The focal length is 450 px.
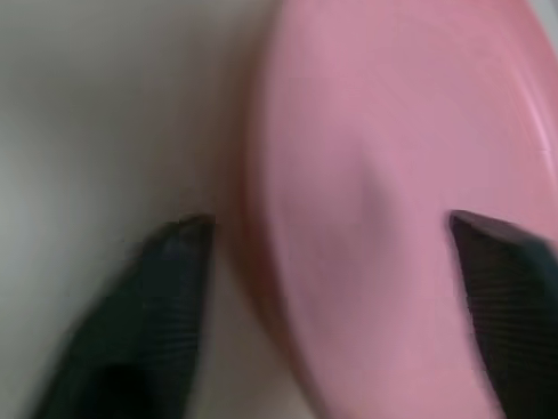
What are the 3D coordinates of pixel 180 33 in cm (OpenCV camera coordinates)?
(-2.4, -4.2, 10.7)

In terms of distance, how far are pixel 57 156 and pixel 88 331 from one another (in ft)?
0.128

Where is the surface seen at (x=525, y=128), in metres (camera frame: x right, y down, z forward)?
(0.120, -0.040, 0.215)

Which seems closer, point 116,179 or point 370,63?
point 116,179

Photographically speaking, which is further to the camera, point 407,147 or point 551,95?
point 551,95

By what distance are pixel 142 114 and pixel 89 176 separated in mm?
18

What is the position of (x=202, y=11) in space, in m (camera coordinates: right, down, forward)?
(-0.019, -0.050, 0.112)

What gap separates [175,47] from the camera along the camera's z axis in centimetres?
10.6

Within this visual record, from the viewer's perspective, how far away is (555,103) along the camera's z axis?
23.1cm

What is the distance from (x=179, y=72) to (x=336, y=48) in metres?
0.054

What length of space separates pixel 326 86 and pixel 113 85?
6.1 cm

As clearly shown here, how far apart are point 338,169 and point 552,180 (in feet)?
0.503

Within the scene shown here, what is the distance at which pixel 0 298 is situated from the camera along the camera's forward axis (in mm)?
78

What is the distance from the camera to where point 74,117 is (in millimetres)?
90

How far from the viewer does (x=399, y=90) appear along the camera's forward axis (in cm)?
15.7

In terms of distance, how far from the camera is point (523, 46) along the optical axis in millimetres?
217

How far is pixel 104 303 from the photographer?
69mm

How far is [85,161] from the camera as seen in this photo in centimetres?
9.0

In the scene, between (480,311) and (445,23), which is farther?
(445,23)

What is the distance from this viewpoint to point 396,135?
0.498ft

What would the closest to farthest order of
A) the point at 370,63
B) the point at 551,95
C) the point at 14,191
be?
the point at 14,191 → the point at 370,63 → the point at 551,95

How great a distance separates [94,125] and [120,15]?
2.7 cm

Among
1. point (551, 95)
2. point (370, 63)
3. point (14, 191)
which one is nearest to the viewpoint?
point (14, 191)
